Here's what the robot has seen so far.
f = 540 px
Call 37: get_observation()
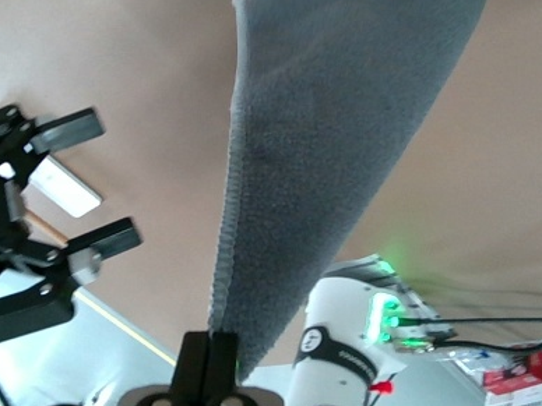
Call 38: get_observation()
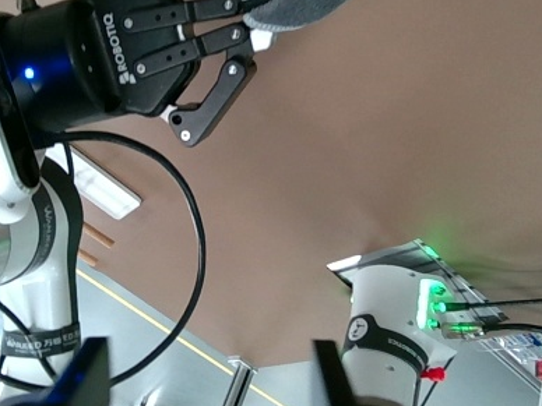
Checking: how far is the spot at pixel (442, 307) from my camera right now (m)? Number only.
0.903
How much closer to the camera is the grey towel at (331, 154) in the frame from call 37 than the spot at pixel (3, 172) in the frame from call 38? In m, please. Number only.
0.099
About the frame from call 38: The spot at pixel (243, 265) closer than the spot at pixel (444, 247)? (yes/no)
No.
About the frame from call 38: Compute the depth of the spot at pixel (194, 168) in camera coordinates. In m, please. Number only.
0.875
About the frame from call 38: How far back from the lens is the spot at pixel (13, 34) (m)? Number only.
0.306
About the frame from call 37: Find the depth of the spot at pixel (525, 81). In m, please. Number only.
0.538
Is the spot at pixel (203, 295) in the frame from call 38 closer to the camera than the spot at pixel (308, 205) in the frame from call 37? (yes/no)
No.
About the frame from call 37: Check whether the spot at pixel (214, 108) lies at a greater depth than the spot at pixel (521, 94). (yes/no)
Yes.
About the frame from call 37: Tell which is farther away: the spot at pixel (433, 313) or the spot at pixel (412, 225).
spot at pixel (433, 313)
